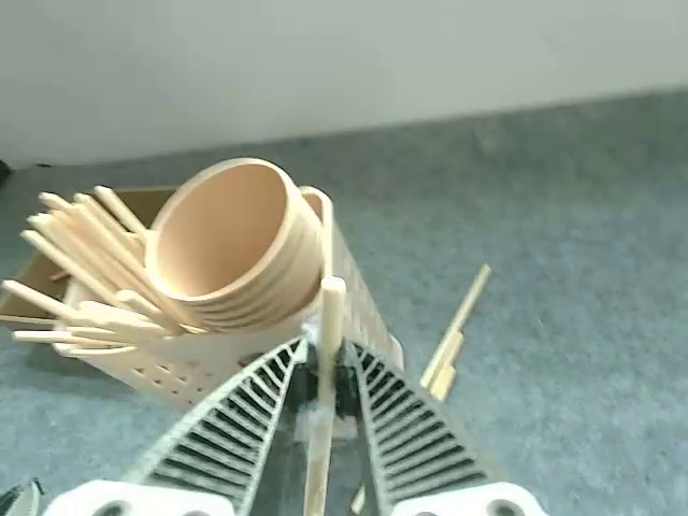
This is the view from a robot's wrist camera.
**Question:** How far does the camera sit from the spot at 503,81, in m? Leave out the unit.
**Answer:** 0.439

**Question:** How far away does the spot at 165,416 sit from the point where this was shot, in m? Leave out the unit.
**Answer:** 0.380

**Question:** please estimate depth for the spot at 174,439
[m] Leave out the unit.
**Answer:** 0.087

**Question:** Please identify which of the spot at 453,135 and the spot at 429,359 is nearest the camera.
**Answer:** spot at 429,359

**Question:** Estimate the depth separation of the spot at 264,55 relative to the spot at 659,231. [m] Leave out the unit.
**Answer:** 0.114

